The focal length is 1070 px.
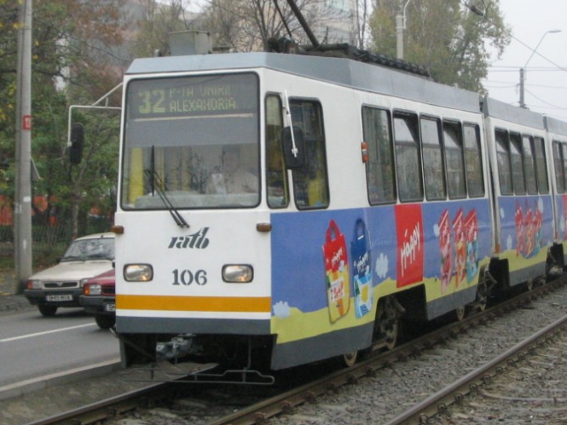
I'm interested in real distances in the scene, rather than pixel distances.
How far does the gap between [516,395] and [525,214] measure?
7.96 meters

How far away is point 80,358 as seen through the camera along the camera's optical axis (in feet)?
42.8

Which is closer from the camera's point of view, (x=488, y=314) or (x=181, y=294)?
(x=181, y=294)

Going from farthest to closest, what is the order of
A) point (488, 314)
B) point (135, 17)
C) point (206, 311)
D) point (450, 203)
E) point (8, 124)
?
point (135, 17) → point (8, 124) → point (488, 314) → point (450, 203) → point (206, 311)

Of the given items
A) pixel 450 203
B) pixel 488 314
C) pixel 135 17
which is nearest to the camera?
pixel 450 203

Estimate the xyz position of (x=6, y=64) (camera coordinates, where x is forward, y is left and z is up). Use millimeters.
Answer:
(33599, 8823, 4721)

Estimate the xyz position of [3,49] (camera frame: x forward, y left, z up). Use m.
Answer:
(33.46, 8.87, 5.16)

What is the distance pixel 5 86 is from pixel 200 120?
26287mm

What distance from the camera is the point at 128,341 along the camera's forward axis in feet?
31.9

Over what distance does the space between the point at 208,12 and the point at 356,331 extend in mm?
32647

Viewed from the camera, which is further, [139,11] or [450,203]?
[139,11]

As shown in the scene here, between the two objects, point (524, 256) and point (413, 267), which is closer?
point (413, 267)

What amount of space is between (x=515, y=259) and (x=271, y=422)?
937 centimetres

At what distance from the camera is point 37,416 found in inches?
371

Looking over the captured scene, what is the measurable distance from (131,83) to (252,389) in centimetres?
329

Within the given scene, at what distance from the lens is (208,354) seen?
994cm

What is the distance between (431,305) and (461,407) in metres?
3.17

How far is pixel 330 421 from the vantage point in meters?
9.26

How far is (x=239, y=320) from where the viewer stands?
358 inches

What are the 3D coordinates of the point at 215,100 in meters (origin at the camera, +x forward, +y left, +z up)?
(9.42, 0.60, 1.00)

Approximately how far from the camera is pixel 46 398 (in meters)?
9.82

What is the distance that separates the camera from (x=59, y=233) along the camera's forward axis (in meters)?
33.0

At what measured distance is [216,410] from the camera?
32.0ft
